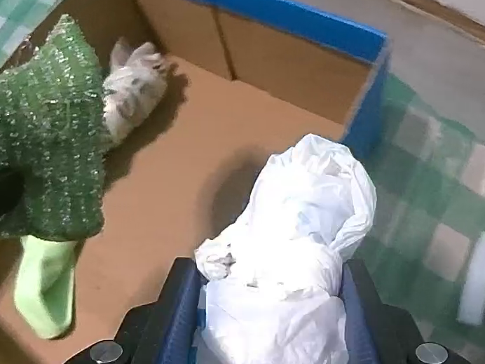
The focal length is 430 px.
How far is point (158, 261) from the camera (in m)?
0.295
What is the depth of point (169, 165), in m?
0.325
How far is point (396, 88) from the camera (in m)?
0.329
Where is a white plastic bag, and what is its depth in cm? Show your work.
Location: (272, 267)
Opposite edges: (196, 258), (339, 285)
Span in pixels = √((339 − 196)² + (285 − 258)²) = 146 px
Physical span ≈ 3.9 cm
Depth = focal length × physical span ÷ span in pixels = 430 × 3.9 ÷ 146 = 11.5 cm
